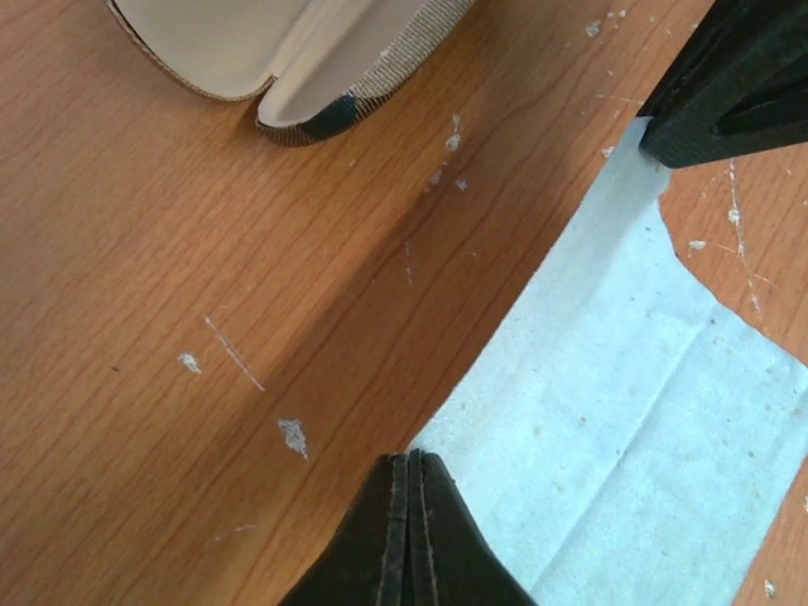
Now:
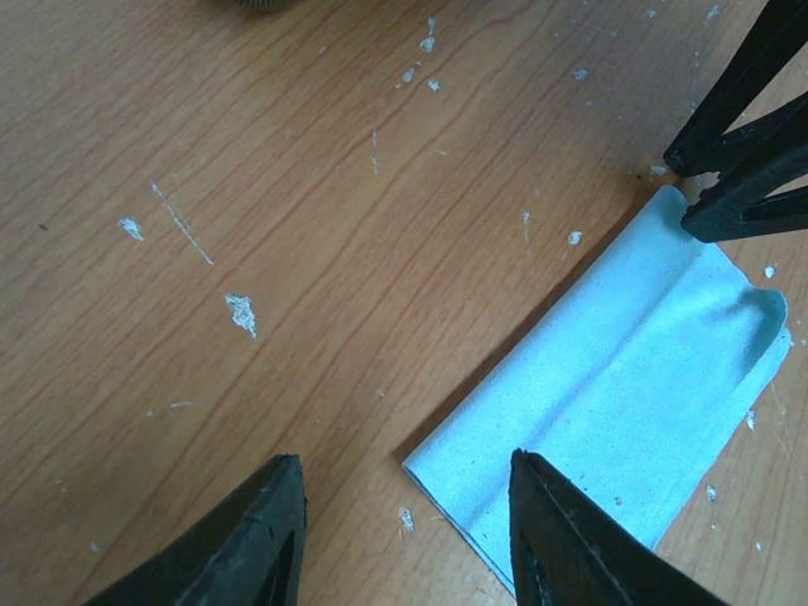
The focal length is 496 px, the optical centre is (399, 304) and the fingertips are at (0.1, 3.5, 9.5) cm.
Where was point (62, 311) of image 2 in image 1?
[136, 446]
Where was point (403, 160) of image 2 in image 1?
[436, 267]
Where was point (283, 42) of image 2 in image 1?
[315, 160]
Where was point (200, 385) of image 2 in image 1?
[259, 509]
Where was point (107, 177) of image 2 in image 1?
[166, 315]
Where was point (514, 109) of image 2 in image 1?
[543, 199]
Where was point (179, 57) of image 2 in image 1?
[222, 189]
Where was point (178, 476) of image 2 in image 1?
[246, 597]
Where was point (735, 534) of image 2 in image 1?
out of view
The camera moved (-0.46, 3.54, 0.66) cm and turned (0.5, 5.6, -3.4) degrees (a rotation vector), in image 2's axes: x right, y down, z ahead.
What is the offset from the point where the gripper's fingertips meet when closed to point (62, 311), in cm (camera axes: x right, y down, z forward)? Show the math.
In image 1: (136, 446)
Lens distortion: small
Without the rotation = (136, 446) rotated by (-0.5, -5.6, 3.4) degrees = (61, 441)
Parallax in y = 441 − 311 = 130 px
Pixels from centre = 441 − 304 = 137 px
Depth = (focal length × move down − pixels from centre × move ahead) ÷ parallax = (496 × 3.54 − 137 × 0.66) ÷ 130 = (1755.84 − 90.42) ÷ 130 = 1665.42 ÷ 130 = 12.8 cm
Right of the camera = (x − centre x) × depth ÷ focal length = (62 − 399) × 12.8 ÷ 496 = -8.7 cm
Down from the camera = (y − centre y) × depth ÷ focal length = (311 − 304) × 12.8 ÷ 496 = 0.2 cm
Offset = (right, down, depth) − fingertips = (-8.7, 0.2, 12.8) − (0.1, 3.5, 9.5) = (-8.8, -3.3, 3.3) cm
Is that point where the fingertips would close? no
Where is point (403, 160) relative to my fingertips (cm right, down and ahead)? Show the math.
In image 1: (436, 267)
Lens distortion: small
Without the rotation = (436, 267) rotated by (-0.5, -5.6, 3.4) degrees = (389, 272)
Parallax in y = 272 − 160 = 112 px
Pixels from centre = 272 − 304 = -32 px
Depth = (focal length × move down − pixels from centre × move ahead) ÷ parallax = (496 × 3.54 − (-32) × 0.66) ÷ 112 = (1755.84 − (-21.12)) ÷ 112 = 1776.96 ÷ 112 = 15.9 cm
Right of the camera = (x − centre x) × depth ÷ focal length = (403 − 399) × 15.9 ÷ 496 = 0.1 cm
Down from the camera = (y − centre y) × depth ÷ focal length = (160 − 304) × 15.9 ÷ 496 = -4.6 cm
Offset = (right, down, depth) − fingertips = (0.1, -4.6, 15.9) − (0.1, 3.5, 9.5) = (0.0, -8.1, 6.4) cm
Is that point where the fingertips would close? no
